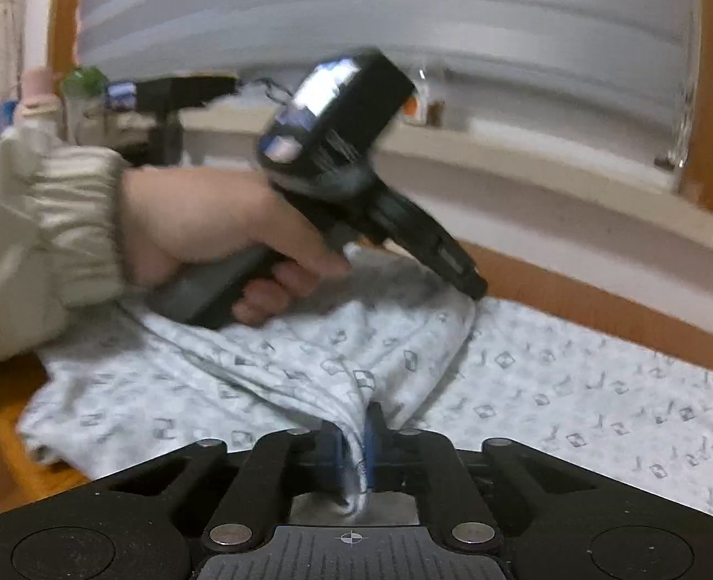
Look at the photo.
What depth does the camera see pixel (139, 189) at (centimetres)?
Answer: 19 centimeters
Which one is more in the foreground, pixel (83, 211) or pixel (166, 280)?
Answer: Pixel (83, 211)
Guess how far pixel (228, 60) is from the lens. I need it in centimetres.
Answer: 54 centimeters
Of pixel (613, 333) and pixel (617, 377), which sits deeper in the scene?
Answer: Pixel (613, 333)
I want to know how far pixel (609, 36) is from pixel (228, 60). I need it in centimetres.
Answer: 52 centimeters
